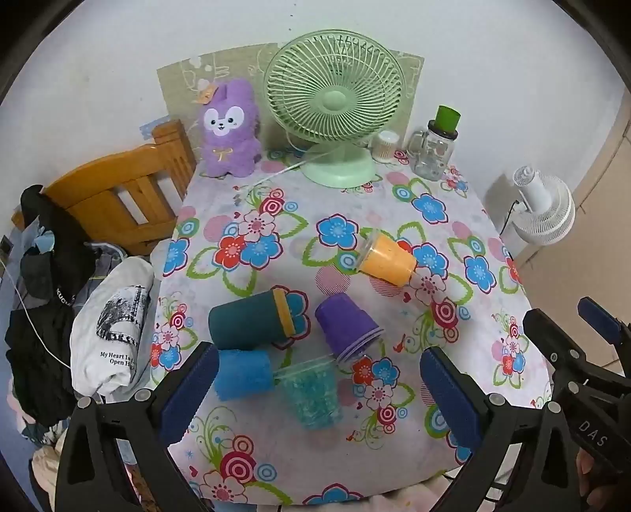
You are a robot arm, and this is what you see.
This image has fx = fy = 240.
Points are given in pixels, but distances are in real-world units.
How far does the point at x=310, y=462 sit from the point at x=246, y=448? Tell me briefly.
~8.6 cm
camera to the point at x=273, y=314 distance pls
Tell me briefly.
28.9 cm or so.
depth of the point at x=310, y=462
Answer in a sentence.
The point at x=310, y=462 sits about 24.4 cm away.
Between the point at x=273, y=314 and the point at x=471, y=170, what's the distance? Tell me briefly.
Around 79.1 cm, point to point.
